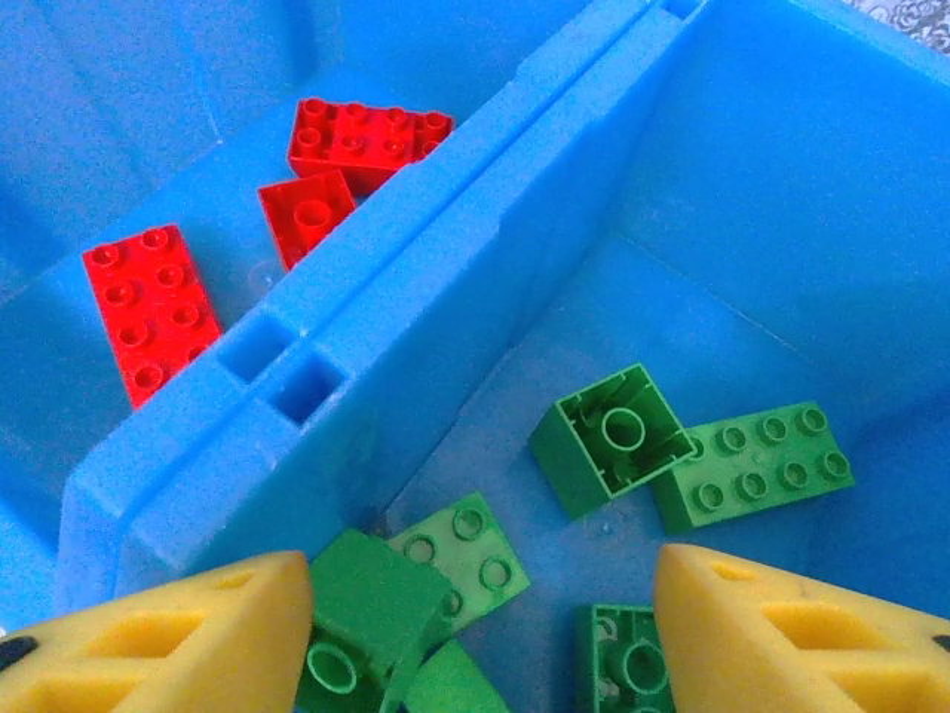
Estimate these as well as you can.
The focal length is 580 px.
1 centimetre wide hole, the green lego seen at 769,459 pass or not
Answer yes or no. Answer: no
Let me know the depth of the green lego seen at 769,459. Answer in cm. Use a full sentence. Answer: Looking through the camera, the green lego seen at 769,459 is about 19 centimetres away.
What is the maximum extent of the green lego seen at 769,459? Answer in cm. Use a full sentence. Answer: The estimate for the length of the green lego seen at 769,459 is 7 centimetres.
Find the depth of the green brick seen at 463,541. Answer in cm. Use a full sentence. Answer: The z-distance from the camera to the green brick seen at 463,541 is 17 centimetres.
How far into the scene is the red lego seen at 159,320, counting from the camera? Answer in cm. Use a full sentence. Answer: The range from the camera to the red lego seen at 159,320 is 19 centimetres.
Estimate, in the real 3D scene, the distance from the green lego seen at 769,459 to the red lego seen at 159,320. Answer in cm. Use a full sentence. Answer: Going straight from the green lego seen at 769,459 to the red lego seen at 159,320 covers 21 centimetres.
